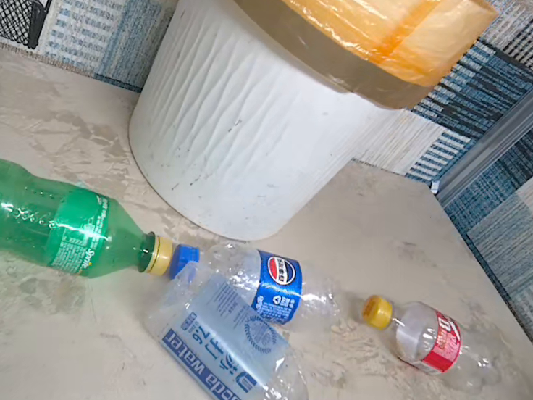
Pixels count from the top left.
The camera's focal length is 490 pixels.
Question: Scanning the photo bottom row first and moving up, which gets encountered later, the red-labelled bottle located at 431,341 or the green bottle located at 47,219?
Answer: the green bottle

Question: If I tell someone standing where the camera is to look right of the red-labelled bottle located at 431,341 to find the green bottle located at 47,219, is that correct advice?
Answer: no

Question: If I exchange the positions of the red-labelled bottle located at 431,341 and the green bottle located at 47,219, which way does the green bottle located at 47,219 travel in this photo, right or left?
Answer: right

Question: Ranking the objects by how close they appear to the image's bottom edge, closest first, does the red-labelled bottle located at 431,341 rank above the green bottle located at 47,219?
Answer: yes

